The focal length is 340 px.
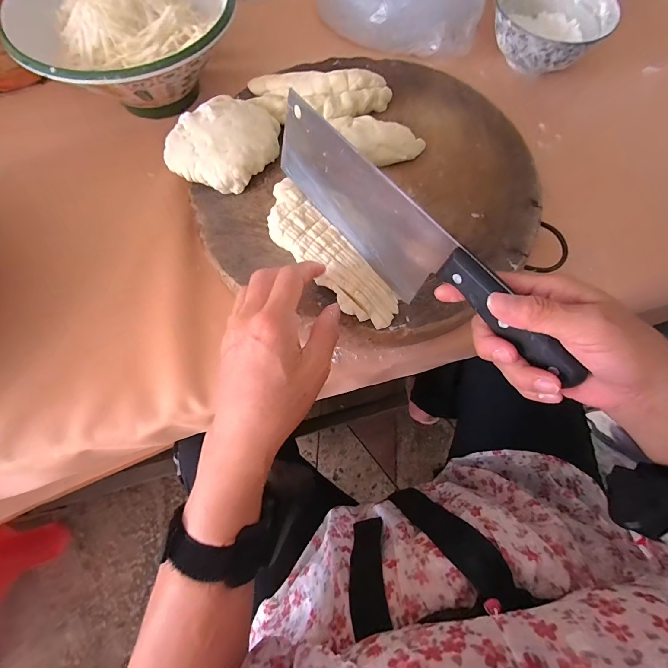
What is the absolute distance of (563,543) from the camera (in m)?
0.27

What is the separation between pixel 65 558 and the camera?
0.88 meters

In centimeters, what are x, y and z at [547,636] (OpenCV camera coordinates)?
(11.6, 16.5, 18.7)

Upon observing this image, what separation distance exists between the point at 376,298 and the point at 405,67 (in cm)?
30.9

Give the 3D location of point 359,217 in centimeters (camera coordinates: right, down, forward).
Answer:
(2.1, -9.7, 28.7)

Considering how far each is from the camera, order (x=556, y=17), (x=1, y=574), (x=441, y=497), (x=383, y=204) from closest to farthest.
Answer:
(x=383, y=204)
(x=441, y=497)
(x=556, y=17)
(x=1, y=574)

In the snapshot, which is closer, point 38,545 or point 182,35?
point 182,35

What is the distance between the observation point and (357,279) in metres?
0.30

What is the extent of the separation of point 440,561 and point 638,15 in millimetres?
1345

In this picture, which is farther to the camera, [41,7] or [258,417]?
[41,7]

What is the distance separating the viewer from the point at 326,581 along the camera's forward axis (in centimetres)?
30.7

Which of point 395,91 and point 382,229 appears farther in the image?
point 395,91

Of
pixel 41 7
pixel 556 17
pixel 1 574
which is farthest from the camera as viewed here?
pixel 1 574

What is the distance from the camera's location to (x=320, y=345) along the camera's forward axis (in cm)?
23.1

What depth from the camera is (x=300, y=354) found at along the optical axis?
0.722ft

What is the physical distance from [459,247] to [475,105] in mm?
278

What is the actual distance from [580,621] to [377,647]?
4.48 inches

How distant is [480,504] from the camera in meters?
0.30

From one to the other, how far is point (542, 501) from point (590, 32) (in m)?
0.59

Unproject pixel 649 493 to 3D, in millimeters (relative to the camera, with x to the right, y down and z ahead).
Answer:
(199, 101, 217)

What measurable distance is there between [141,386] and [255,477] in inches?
7.15

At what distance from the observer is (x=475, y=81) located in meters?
0.47

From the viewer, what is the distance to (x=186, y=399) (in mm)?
314
